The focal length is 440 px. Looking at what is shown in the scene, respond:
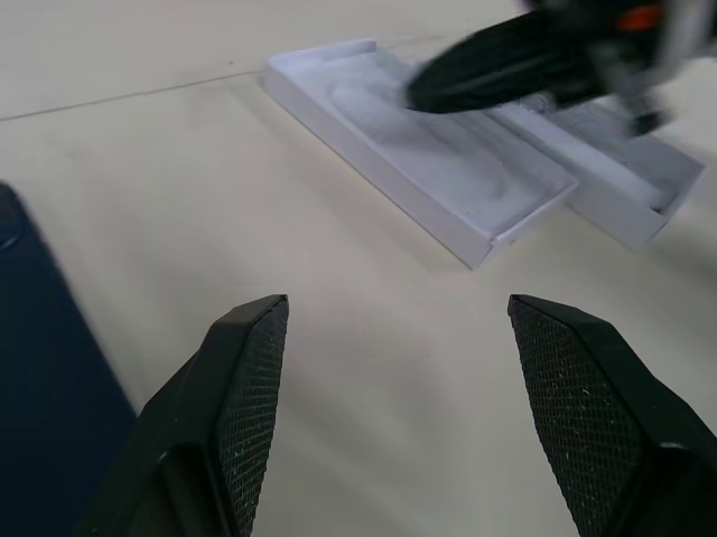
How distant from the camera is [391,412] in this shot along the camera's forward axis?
0.488 ft

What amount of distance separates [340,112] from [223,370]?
23.5 cm

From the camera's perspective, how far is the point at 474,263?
220mm

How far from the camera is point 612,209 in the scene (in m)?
0.26

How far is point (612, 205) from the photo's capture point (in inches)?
10.40

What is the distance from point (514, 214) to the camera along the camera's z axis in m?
0.25

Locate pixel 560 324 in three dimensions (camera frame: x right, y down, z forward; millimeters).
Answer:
(37, 10, 80)

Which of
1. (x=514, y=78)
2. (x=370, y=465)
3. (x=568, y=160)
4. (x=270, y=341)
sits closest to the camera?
(x=270, y=341)

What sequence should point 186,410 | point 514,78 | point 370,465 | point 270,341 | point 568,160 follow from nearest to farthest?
point 186,410 < point 270,341 < point 370,465 < point 514,78 < point 568,160

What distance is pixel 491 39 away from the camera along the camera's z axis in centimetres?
20.1

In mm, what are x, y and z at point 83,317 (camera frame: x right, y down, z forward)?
(-100, 17, 159)

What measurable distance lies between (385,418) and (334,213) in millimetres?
115

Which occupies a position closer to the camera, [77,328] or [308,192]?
[77,328]

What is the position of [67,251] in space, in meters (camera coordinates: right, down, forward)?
(-0.119, -0.008, 0.179)

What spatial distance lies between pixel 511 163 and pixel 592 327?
0.728 feet

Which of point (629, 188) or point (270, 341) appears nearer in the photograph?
point (270, 341)

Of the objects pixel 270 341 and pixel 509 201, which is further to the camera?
pixel 509 201

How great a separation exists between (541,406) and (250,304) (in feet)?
0.20

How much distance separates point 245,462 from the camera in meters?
0.07

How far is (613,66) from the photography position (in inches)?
7.35

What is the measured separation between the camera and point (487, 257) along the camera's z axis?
0.22m

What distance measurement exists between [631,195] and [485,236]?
0.14m

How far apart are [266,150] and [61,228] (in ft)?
0.36
